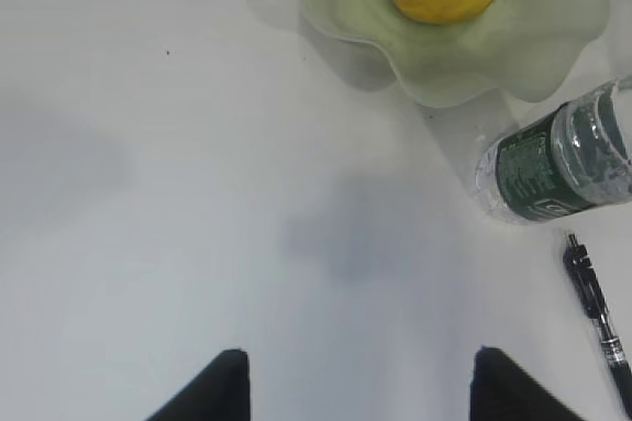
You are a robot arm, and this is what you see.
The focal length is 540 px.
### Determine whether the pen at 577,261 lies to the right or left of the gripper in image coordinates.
right

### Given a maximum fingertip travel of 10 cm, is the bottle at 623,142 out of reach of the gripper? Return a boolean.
true

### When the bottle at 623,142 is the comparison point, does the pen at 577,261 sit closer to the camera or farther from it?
farther

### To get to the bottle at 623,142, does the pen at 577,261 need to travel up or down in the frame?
up

